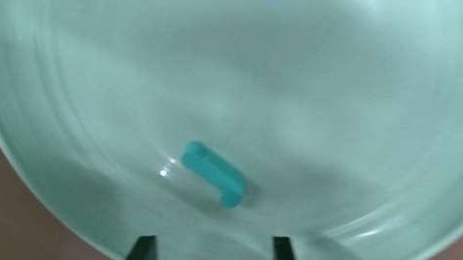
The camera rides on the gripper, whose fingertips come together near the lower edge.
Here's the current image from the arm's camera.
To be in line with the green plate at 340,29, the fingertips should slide 47 millimetres to the right.
